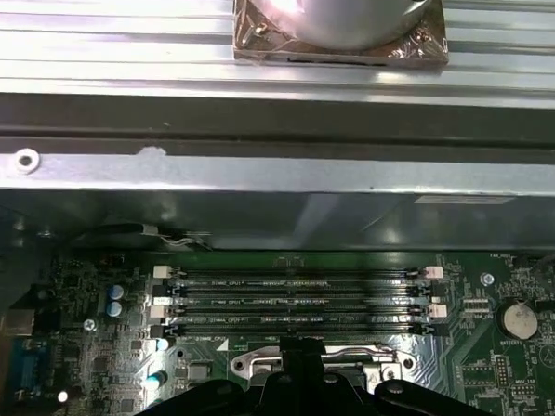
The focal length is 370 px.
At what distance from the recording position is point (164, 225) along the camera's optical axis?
16.9 centimetres

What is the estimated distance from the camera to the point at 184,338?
0.672ft

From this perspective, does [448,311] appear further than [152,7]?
No

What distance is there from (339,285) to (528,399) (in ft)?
0.411

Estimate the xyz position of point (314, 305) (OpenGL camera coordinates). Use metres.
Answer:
(0.021, -0.056, -0.211)

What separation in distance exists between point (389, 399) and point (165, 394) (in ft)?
0.455

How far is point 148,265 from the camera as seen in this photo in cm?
21.4

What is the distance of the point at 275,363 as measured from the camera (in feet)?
0.656

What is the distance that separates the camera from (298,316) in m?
0.209

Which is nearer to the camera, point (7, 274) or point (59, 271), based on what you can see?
point (7, 274)

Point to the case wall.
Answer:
(262,186)

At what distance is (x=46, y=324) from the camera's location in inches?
7.57

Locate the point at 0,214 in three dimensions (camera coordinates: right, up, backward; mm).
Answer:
(-103, -2, -136)

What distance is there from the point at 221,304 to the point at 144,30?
0.673 ft

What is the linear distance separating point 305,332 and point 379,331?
1.69 inches

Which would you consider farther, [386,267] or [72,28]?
[72,28]

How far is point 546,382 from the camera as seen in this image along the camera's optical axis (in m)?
0.209

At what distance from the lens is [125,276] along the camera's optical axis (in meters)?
0.212
